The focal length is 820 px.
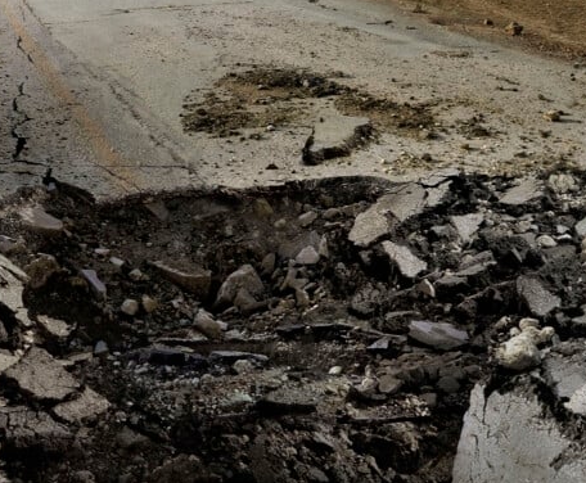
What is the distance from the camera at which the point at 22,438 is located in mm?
3250

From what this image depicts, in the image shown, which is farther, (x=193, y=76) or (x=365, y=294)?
(x=193, y=76)

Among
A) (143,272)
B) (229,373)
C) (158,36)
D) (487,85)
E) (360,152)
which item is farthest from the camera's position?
(158,36)

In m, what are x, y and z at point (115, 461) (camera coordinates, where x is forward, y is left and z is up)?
(3.30, 0.69, -0.86)

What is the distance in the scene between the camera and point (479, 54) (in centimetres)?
792

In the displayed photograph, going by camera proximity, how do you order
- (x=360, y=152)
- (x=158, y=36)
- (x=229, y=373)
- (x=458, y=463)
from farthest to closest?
1. (x=158, y=36)
2. (x=360, y=152)
3. (x=229, y=373)
4. (x=458, y=463)

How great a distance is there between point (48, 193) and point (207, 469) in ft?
8.06

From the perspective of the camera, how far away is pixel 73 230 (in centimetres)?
485

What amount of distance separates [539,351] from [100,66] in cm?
547

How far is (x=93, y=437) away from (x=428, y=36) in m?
6.42

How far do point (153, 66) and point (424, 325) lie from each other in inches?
185

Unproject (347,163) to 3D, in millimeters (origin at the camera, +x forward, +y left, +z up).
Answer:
(5357, -358, 508)

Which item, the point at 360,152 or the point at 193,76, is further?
the point at 193,76

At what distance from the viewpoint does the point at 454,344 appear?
379cm

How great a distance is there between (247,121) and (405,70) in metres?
1.92

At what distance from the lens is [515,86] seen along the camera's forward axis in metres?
6.85

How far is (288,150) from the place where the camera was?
560 cm

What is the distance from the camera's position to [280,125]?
6057mm

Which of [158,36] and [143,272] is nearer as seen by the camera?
[143,272]

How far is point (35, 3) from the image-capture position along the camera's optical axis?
10.4 m

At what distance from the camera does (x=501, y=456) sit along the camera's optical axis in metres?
3.18

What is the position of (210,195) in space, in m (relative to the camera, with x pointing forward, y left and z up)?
(5.14, 0.51, 0.28)

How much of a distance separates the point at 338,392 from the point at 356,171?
6.36 ft
